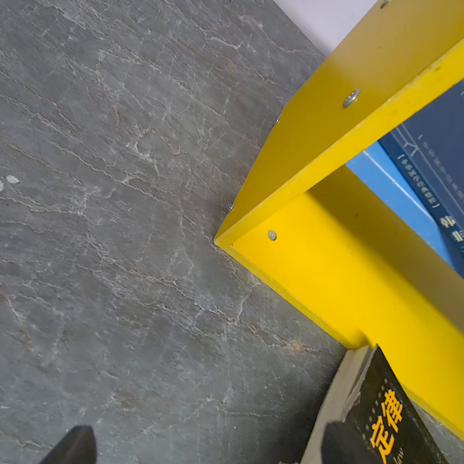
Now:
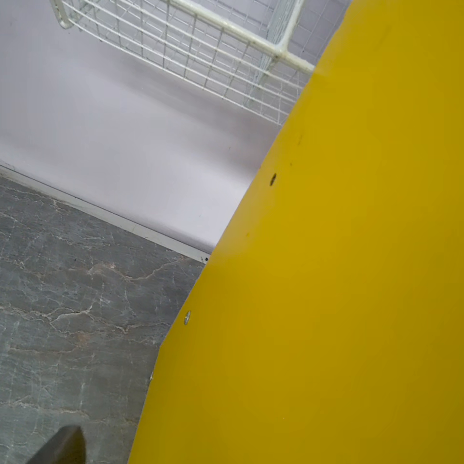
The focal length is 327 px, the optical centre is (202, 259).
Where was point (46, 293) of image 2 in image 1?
[203, 13]
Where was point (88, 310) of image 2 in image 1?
[237, 47]
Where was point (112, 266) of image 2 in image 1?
[260, 24]
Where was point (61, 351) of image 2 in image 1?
[212, 64]
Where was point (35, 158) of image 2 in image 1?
out of view
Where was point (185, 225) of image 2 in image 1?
[331, 24]
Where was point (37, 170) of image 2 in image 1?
out of view
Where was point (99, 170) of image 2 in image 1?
out of view
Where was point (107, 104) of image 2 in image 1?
out of view
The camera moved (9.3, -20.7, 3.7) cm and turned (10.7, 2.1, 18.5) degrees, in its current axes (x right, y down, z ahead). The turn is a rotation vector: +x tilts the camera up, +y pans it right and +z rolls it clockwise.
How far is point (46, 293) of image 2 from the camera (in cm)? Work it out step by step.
In image 1: (203, 13)
Lens distortion: small, but non-square pixels can throw off triangulation
Depth by eye ≈ 36.6 cm
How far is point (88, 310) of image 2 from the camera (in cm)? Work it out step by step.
In image 1: (237, 47)
Lens distortion: small, but non-square pixels can throw off triangulation
Depth by eye ≈ 37.1 cm
